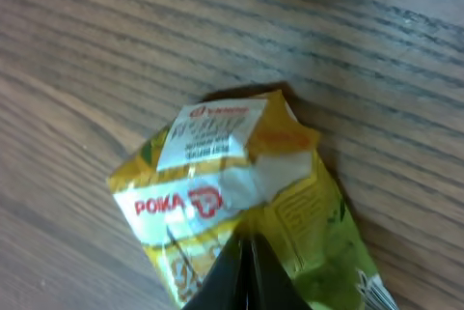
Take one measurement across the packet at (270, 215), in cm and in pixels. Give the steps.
Real size ≈ 6.6 cm
Opposite edges: (156, 269), (336, 186)
Apparent size = √((336 − 156)² + (269 − 186)²) = 198 px
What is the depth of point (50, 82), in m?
0.137
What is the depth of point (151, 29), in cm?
11.9
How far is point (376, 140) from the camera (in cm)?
11.3
